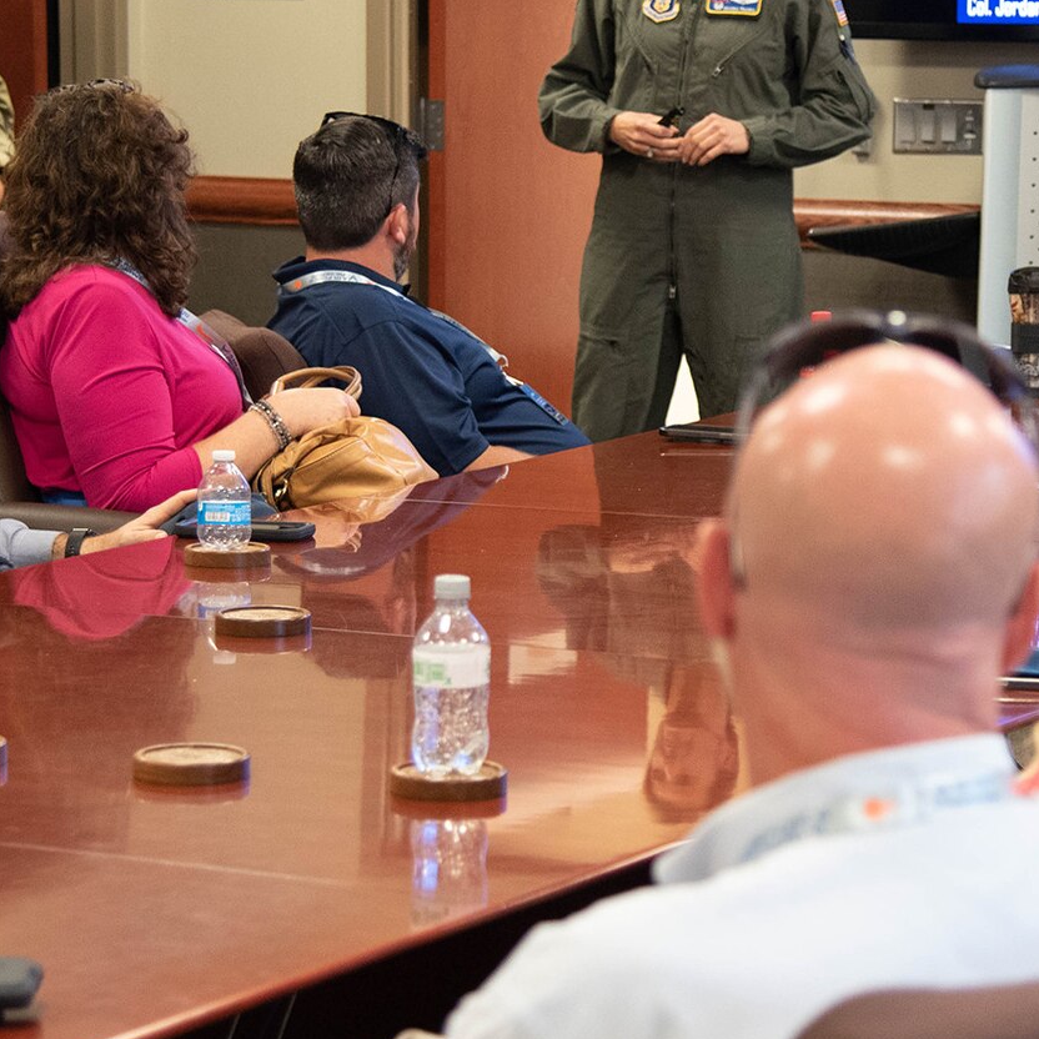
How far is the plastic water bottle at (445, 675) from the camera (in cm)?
216.6
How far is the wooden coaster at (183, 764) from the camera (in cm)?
208.4
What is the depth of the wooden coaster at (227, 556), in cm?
310.7
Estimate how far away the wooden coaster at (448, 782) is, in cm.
203.7
